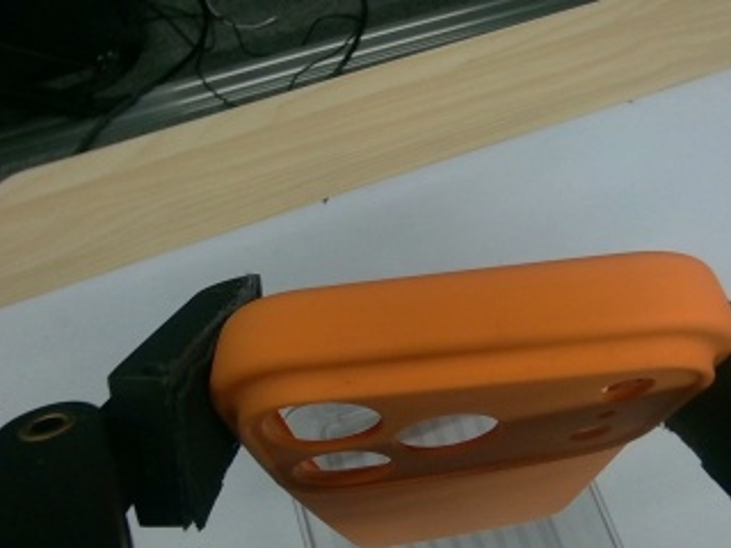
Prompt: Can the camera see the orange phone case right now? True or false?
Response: true

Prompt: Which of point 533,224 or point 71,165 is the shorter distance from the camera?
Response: point 533,224

